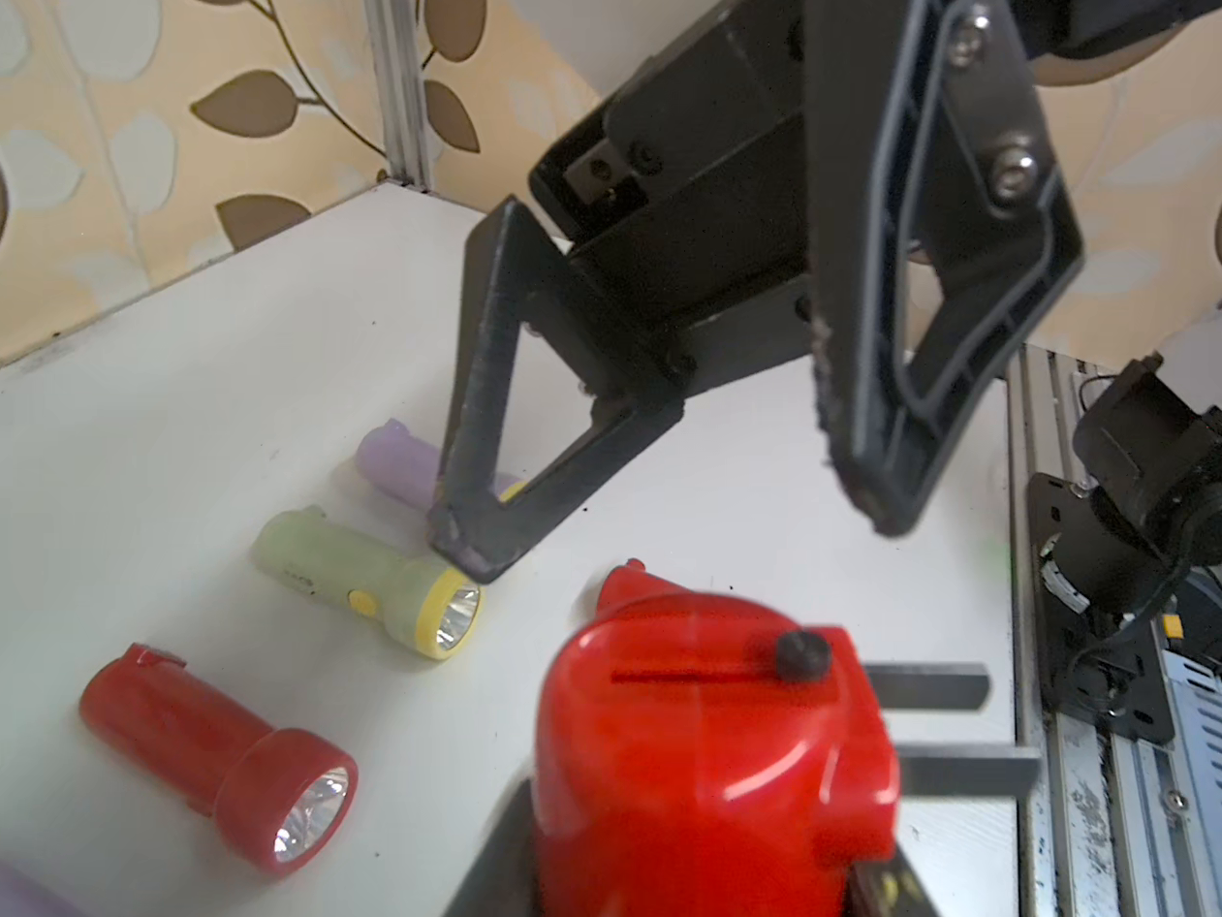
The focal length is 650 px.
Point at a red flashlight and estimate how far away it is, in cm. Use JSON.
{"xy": [271, 780], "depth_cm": 25.7}
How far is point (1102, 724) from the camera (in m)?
0.367
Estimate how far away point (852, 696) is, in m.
0.076
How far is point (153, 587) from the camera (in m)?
0.353
